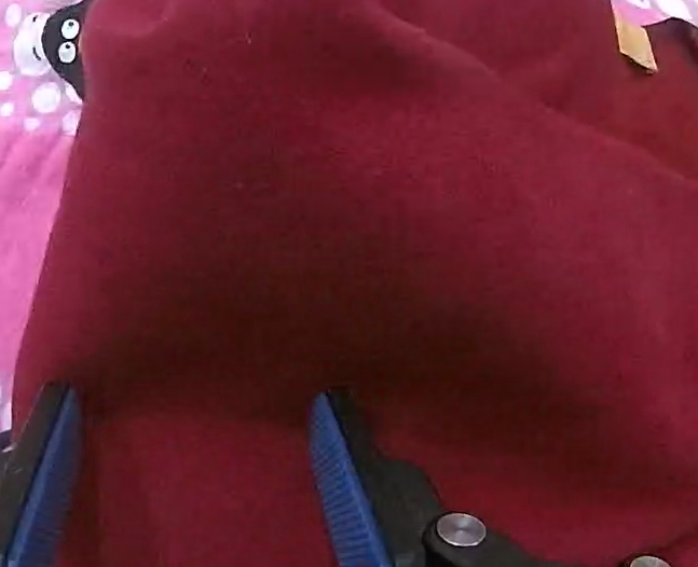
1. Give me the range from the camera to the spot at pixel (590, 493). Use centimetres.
15.6 cm.
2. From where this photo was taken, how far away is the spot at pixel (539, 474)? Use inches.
6.0 in.
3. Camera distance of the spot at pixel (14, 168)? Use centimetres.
16.4 cm.
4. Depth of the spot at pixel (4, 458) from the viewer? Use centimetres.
8.6 cm.
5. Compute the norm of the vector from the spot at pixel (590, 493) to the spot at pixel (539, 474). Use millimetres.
18 mm.
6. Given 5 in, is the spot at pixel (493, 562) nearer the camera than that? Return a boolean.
True
